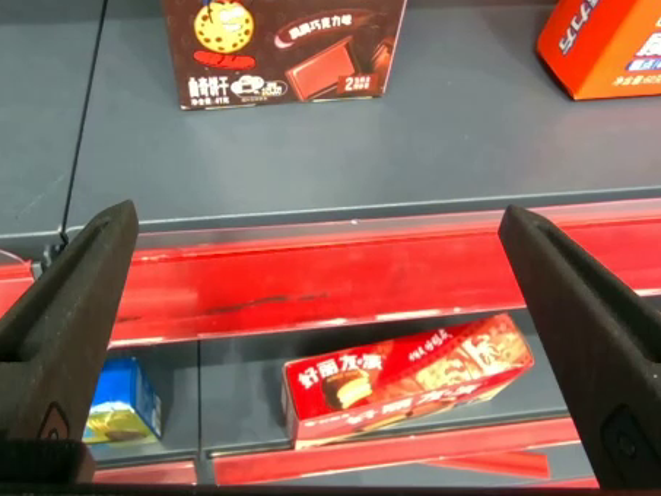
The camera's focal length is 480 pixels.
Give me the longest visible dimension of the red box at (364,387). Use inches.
approx. 10 inches
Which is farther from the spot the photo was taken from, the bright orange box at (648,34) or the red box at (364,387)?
the red box
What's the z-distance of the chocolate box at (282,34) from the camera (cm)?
approx. 18 centimetres
